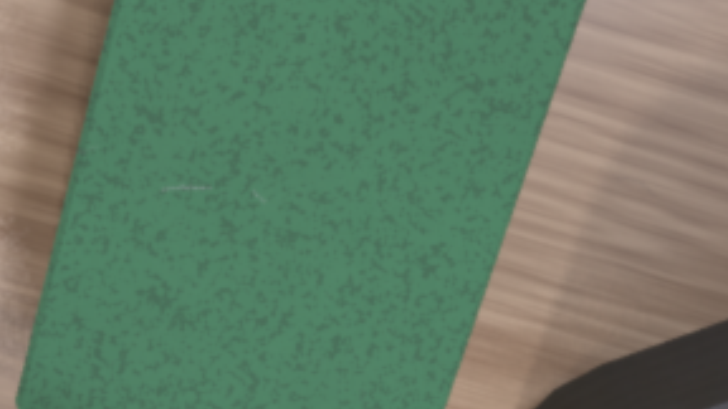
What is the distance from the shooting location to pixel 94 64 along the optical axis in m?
0.203

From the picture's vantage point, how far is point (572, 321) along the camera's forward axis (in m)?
0.226

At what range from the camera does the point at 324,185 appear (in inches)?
6.79

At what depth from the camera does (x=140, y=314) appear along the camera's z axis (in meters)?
0.173

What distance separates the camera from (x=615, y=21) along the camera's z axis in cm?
21.4
